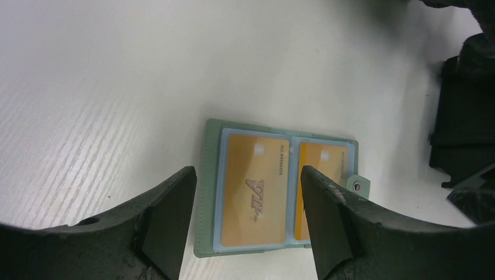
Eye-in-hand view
- the card holder near (251,217) depth (from camera): 198 mm
- range the tan credit card near (255,192) to the card holder near (251,217): 19 mm
- the tan credit card near (255,192) camera range: 201 mm
